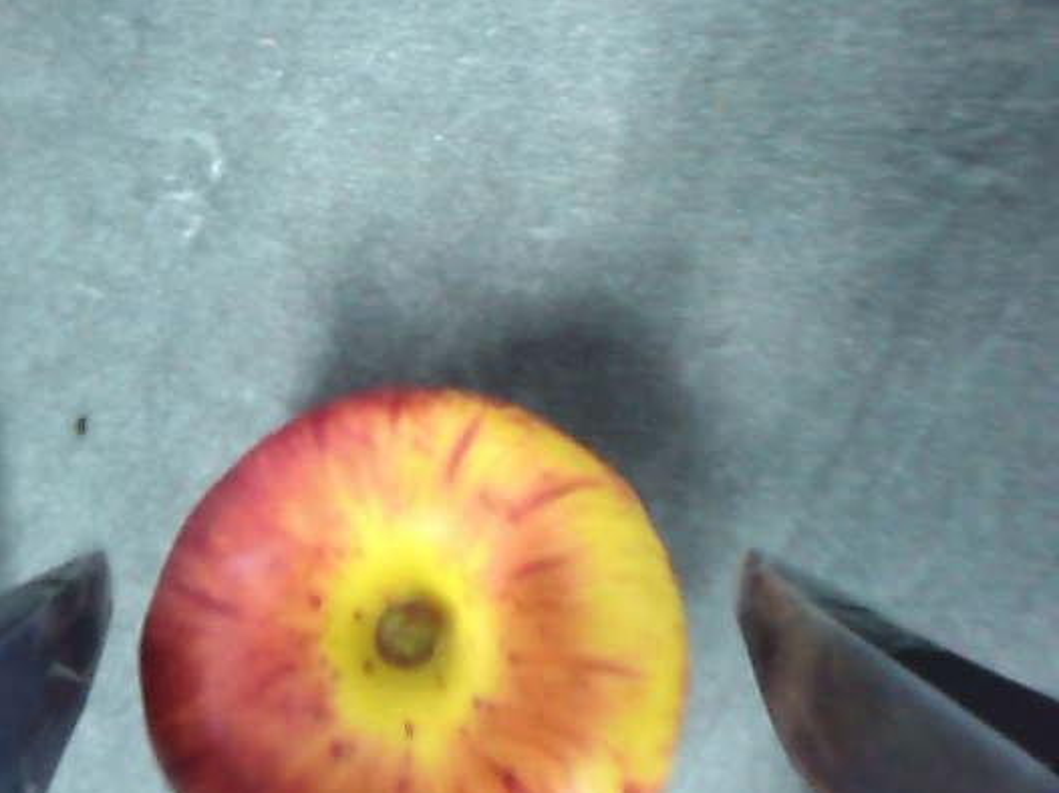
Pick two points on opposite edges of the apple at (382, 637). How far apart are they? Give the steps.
Real size ≈ 6.4 cm
Endpoints: (143, 637), (685, 637)
Size in the image = 685 - 143 = 542 px
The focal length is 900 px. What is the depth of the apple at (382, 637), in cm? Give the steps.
Depth = focal length * real size / size in the image = 900 * 6.4 / 542 = 10.6 cm
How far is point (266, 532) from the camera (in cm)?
10.6
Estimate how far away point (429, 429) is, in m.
0.108
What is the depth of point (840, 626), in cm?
10.8
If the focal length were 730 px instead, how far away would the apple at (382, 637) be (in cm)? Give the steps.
Depth = focal length * real size / size in the image = 730 * 6.4 / 542 = 8.6 cm
